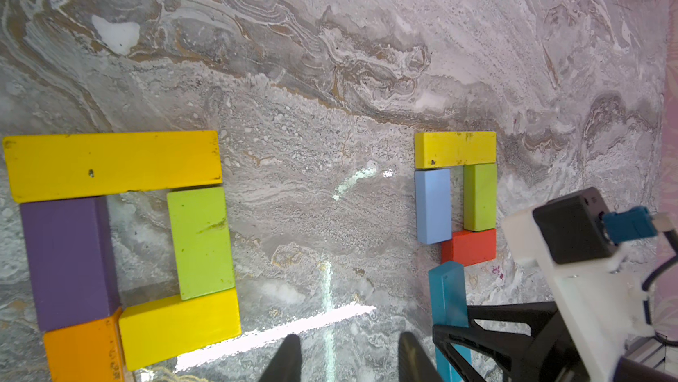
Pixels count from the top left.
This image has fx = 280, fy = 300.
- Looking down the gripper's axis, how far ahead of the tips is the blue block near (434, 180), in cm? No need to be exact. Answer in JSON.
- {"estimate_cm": 15}
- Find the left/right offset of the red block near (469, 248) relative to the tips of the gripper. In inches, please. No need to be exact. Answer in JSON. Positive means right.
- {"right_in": 4}
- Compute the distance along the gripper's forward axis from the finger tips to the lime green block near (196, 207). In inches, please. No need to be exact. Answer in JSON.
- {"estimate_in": 3}
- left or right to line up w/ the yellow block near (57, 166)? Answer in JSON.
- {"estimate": "left"}
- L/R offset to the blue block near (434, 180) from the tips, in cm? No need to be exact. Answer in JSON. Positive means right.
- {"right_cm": 7}
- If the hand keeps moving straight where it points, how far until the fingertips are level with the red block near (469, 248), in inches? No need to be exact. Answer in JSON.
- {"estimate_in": 6}
